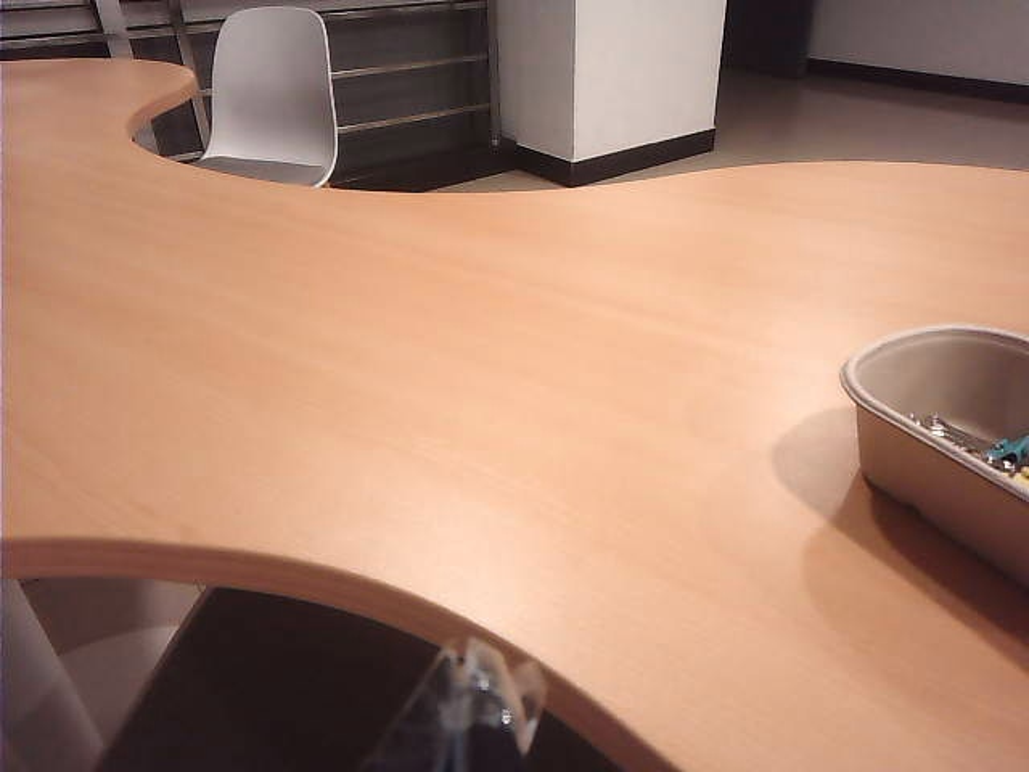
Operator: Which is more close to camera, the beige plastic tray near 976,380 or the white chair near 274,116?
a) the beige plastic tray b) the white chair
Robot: a) the beige plastic tray
